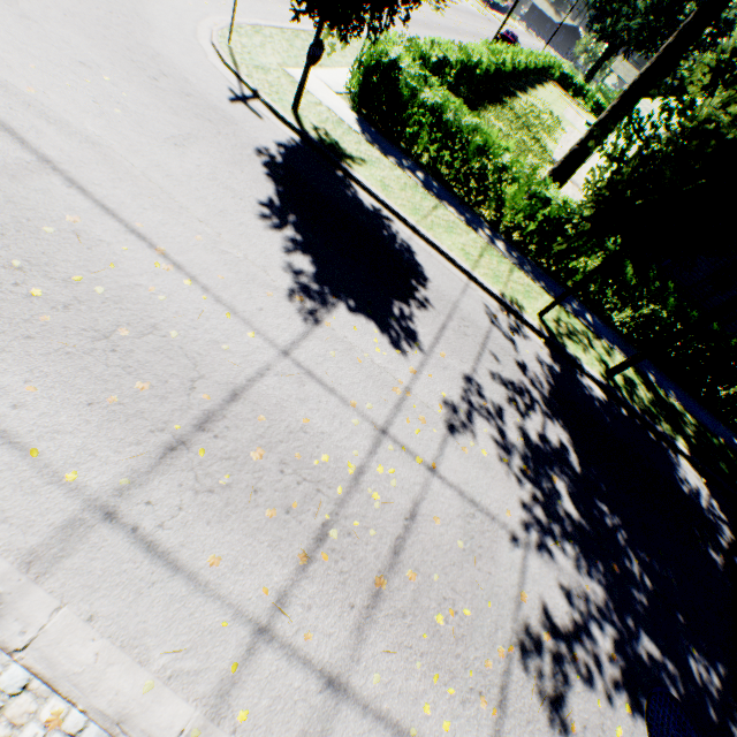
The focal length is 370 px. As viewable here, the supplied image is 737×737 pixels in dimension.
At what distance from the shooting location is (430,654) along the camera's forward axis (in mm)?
3986

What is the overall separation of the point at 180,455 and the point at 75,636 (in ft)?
5.15

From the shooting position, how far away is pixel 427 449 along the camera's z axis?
18.0 feet

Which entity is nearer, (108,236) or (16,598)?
(16,598)

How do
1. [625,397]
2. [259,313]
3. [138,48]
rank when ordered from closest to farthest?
[259,313] → [138,48] → [625,397]

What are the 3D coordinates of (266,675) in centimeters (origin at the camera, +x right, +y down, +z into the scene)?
(-90, 271, 325)

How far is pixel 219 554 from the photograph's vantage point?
140 inches

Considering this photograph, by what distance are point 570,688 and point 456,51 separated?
69.5ft

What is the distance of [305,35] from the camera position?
12.5 meters

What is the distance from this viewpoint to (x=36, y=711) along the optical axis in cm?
256

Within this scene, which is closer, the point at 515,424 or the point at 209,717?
the point at 209,717

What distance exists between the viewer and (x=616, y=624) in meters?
5.41

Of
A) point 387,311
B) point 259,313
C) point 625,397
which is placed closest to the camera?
point 259,313

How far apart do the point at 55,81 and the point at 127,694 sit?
27.6ft

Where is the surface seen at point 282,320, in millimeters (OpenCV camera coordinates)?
(-1281, -714, 5504)

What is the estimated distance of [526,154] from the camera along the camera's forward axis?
18781 millimetres

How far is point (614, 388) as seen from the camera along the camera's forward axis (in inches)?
365

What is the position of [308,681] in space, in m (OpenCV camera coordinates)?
(-0.55, 2.86, 3.37)

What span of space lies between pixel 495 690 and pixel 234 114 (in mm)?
10758

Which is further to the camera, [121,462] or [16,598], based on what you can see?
[121,462]

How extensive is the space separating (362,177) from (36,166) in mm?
6169

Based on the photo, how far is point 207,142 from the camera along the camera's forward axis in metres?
6.99

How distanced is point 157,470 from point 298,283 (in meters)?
3.54
